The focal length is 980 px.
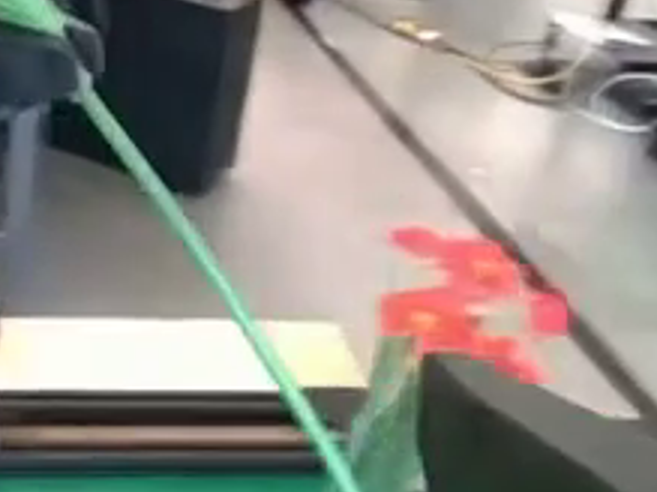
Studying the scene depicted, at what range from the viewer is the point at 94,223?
2571mm

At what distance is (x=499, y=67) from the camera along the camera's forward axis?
4.073 metres

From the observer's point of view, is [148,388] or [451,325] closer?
[451,325]

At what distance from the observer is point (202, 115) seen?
2676 mm

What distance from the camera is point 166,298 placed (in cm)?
235.6

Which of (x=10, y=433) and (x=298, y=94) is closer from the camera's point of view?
(x=10, y=433)

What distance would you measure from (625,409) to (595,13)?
2.697 m

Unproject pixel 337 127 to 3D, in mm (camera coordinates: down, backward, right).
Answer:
(-403, -3418, 12)

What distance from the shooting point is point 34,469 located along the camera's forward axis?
0.672 metres

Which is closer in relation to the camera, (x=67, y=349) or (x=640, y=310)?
(x=67, y=349)

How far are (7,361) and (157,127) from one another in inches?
80.15

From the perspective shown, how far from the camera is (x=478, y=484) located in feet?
0.324

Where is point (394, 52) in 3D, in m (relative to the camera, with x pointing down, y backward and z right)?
(-0.791, -4.162, 0.241)

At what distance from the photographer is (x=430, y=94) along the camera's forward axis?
383.5 cm

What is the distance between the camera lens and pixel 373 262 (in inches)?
106.26

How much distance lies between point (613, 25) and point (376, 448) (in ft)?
13.548

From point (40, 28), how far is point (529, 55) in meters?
4.152

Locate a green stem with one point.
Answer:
(178, 220)
